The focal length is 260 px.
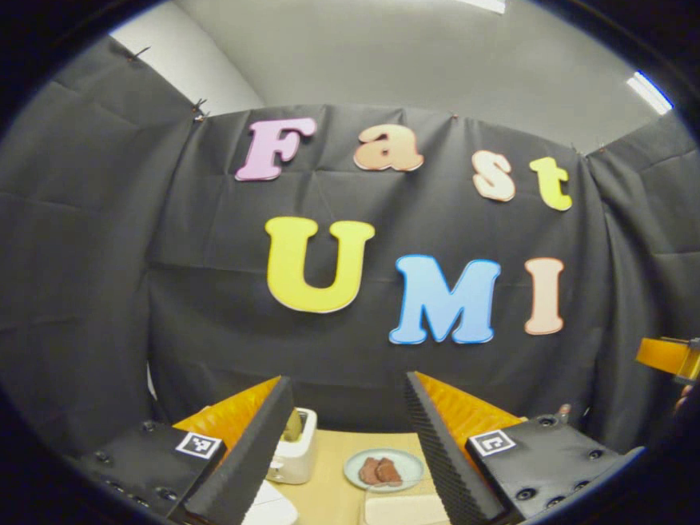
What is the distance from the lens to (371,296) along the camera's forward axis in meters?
0.841

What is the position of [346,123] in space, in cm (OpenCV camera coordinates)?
(-1.3, -69.7, 97.0)

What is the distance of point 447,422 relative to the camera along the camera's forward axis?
0.084 m

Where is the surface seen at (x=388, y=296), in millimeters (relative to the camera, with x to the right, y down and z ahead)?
(130, 131, 840)

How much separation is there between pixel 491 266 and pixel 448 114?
2.630 feet

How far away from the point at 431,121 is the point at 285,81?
7.328 ft

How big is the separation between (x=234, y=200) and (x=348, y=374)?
85.8 cm

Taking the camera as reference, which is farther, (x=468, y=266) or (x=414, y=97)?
(x=414, y=97)

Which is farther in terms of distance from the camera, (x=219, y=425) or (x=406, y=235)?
(x=406, y=235)

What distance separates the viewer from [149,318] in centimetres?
81.4

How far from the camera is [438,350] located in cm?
76.7

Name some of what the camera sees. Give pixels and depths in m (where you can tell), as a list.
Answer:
- wooden table (332, 499)
- white rice cooker (268, 521)
- white toaster (297, 454): 0.411 m

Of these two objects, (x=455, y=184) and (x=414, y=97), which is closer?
(x=455, y=184)

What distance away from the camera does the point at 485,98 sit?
71.19 inches

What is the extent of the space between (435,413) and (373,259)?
0.775 meters

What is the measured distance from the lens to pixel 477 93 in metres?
1.790

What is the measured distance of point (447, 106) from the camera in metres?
2.098

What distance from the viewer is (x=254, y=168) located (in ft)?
3.093
